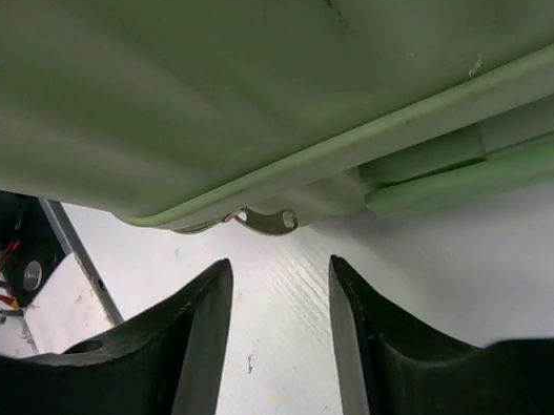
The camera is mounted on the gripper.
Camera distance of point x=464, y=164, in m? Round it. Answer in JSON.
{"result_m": 0.14}
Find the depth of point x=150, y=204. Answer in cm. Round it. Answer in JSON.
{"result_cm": 13}
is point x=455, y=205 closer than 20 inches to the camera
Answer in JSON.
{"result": true}
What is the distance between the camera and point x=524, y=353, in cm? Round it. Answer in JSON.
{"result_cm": 3}
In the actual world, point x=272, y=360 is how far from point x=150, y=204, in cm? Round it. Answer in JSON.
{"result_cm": 17}
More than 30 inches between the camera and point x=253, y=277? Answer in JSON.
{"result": false}
